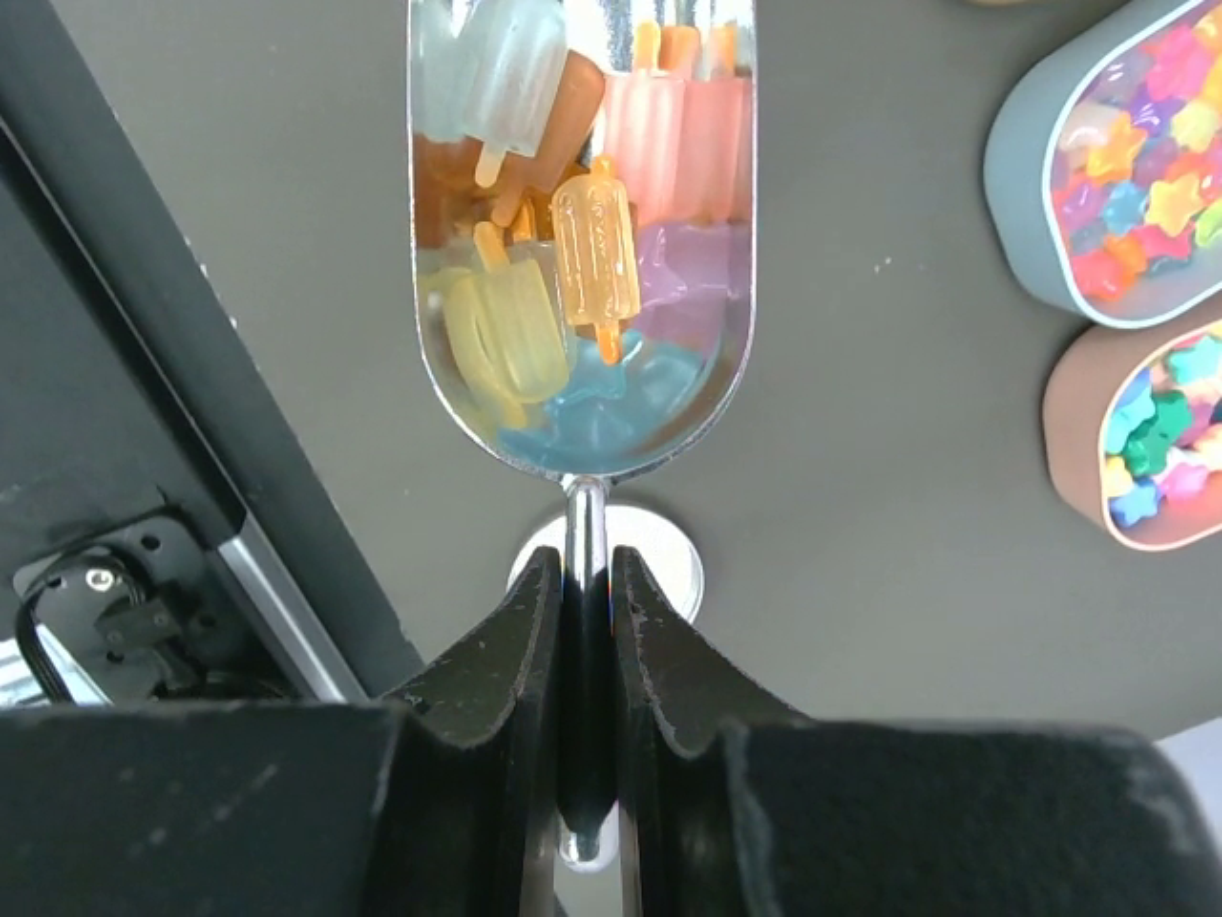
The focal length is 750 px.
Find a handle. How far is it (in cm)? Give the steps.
Location: (587, 650)
Endpoints: (587, 478), (587, 862)
Size in the image = 862 - 478 = 384 px
True size: about 6.0 cm
Depth = focal length * true size / size in the image = 750 * 6.0 / 384 = 11.7 cm
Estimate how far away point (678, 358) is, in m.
0.131
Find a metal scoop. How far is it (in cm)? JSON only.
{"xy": [587, 373], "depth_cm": 13.0}
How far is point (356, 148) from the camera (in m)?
0.251
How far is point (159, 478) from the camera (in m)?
0.284
